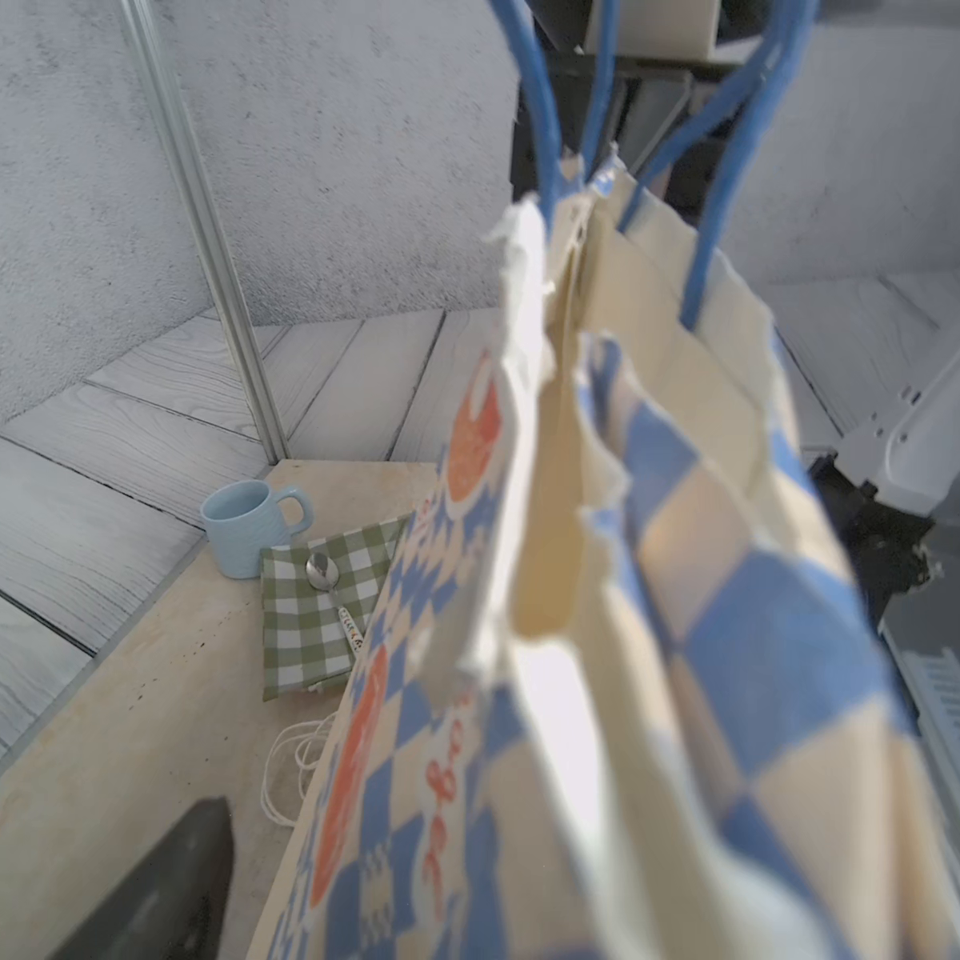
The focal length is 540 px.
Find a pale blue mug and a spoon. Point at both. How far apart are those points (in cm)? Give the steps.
Pale blue mug: at (242, 514), depth ~ 63.4 cm
Spoon: at (322, 571), depth ~ 63.1 cm
Difference across the image ~ 11.4 cm
Depth difference = 63.4 - 63.1 = 0.3 cm
Distance = sqrt(difference across the image**2 + depth difference**2) = sqrt(11.4**2 + 0.3**2) = 11.4 cm
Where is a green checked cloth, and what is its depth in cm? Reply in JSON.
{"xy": [306, 654], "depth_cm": 54.6}
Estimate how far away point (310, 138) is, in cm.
67.9
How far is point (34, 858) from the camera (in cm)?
42.7
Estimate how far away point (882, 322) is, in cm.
62.3
